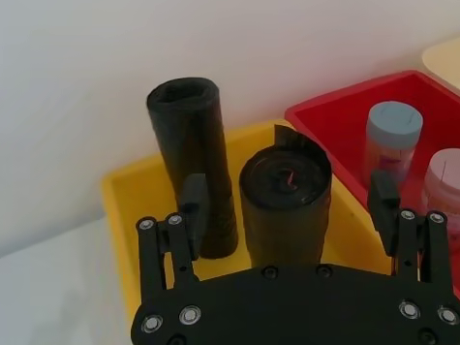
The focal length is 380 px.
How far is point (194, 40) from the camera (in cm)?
32.9
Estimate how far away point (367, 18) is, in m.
0.429
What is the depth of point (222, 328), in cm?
10.8
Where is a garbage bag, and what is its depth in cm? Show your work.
Pixel: (284, 237)
Opposite edges: (241, 197), (331, 193)
Apparent size = √((331 - 241)² + (197 - 193)²) = 90 px
Real size ≈ 4.3 cm
Depth = focal length × real size / apparent size = 380 × 4.3 / 90 = 18.2 cm
